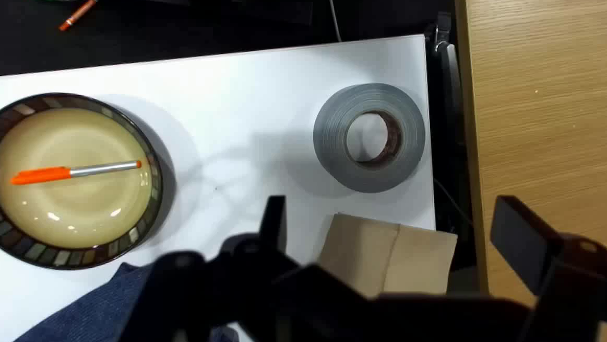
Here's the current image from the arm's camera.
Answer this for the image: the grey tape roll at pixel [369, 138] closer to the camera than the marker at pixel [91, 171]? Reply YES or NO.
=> NO
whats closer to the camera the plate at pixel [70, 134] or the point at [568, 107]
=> The point at [568, 107], it seems.
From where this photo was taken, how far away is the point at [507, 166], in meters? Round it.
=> I'd estimate 0.38 meters.
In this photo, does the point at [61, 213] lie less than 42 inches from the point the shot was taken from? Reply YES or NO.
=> YES
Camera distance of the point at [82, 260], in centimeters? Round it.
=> Somewhere near 46 centimeters.
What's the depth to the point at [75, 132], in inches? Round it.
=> 18 inches.
